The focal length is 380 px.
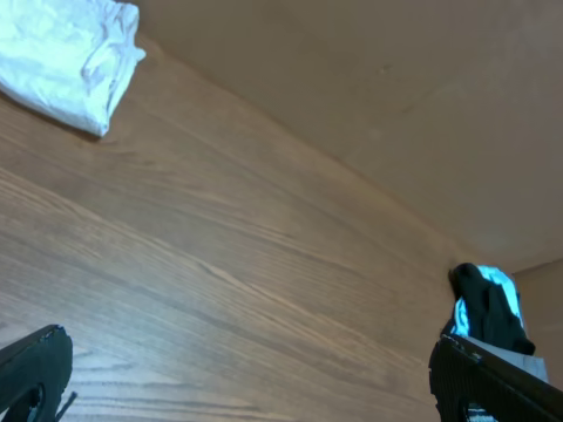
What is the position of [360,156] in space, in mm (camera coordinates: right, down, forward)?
(171, -119, 846)

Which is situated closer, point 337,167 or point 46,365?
point 46,365

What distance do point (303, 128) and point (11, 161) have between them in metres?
0.53

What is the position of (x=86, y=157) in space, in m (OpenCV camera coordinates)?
(-0.270, -0.074, 0.506)

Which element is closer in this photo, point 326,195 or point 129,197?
point 129,197

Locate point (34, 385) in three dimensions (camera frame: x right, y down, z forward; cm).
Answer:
(-5.2, 3.7, 7.6)

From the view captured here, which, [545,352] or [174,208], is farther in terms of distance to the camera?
[545,352]

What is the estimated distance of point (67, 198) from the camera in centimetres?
46.6

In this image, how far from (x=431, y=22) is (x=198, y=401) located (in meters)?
0.63

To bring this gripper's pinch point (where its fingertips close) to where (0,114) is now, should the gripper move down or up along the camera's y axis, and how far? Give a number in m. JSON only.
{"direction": "up", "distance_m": 0.159}

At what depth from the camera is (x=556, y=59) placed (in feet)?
2.05

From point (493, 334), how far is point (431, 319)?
0.15m

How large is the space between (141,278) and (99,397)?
0.474ft

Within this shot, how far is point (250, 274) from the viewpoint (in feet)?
1.93

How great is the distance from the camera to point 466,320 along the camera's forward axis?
0.85 meters

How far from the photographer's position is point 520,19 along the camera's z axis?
582 millimetres

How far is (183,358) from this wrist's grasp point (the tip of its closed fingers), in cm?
42.0

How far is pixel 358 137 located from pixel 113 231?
52.6 centimetres

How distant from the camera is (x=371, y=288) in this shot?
74.1cm

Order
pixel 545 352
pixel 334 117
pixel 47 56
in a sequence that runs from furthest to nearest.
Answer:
pixel 545 352 → pixel 334 117 → pixel 47 56

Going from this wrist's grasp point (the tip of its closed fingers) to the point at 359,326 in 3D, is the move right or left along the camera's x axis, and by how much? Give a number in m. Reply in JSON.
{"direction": "right", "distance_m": 0.144}

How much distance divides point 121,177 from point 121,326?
0.679 ft

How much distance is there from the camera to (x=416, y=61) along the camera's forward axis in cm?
65.3

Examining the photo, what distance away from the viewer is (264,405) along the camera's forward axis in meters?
0.51

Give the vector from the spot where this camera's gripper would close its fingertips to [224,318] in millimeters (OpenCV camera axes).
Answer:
(-72, 116, 433)

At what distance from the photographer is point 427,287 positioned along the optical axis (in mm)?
855

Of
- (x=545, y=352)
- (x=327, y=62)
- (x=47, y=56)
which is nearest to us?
(x=47, y=56)
